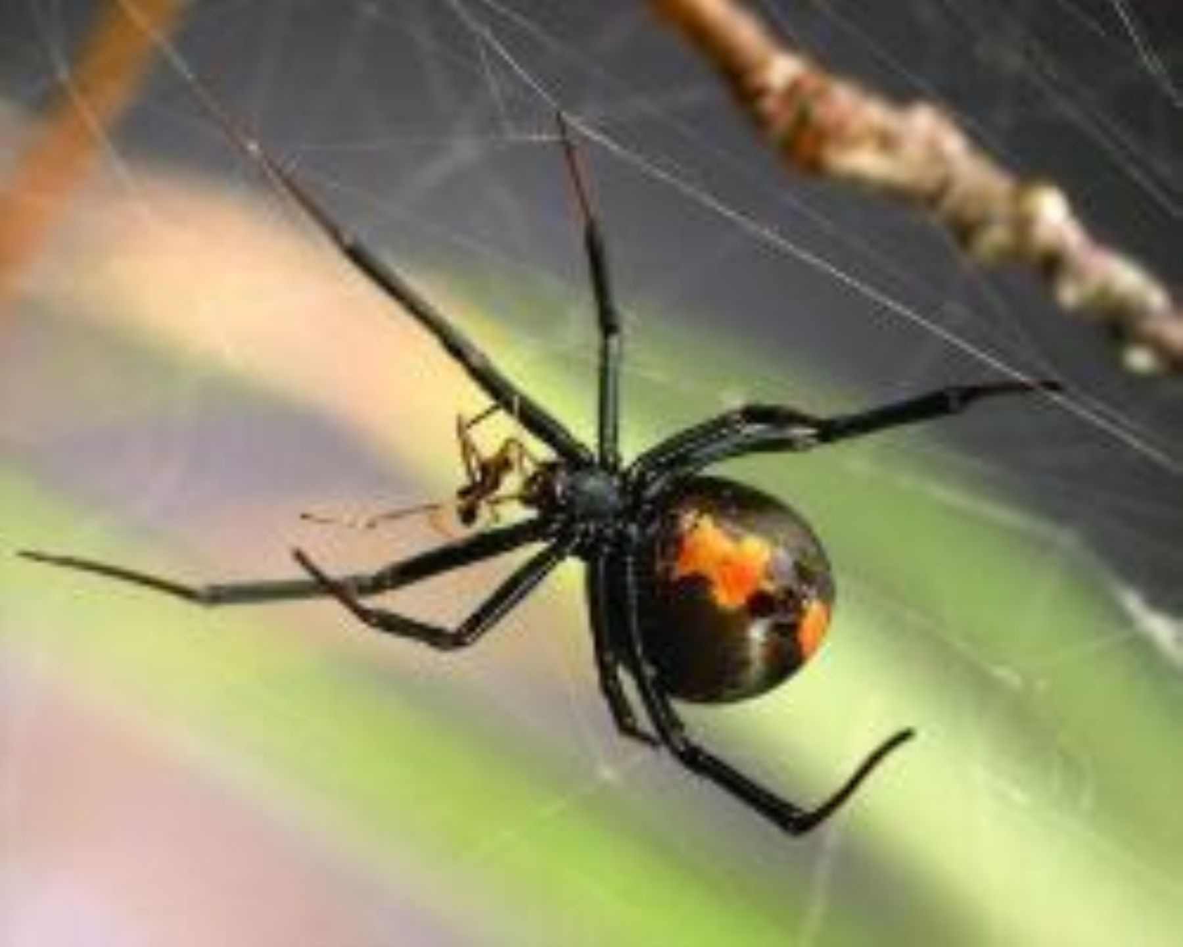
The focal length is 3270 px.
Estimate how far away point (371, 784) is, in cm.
15.4
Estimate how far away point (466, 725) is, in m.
0.160
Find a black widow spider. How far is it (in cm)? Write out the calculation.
Pixel: (631, 526)
Edges: (190, 78), (907, 732)
Size in pixels = √((907 − 190)² + (732 − 78)²) = 970 px
Physical size ≈ 3.5 cm
Distance = focal length × physical size / size in pixels = 3270 × 3.5 / 970 = 11.8 cm
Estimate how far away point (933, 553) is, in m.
0.157
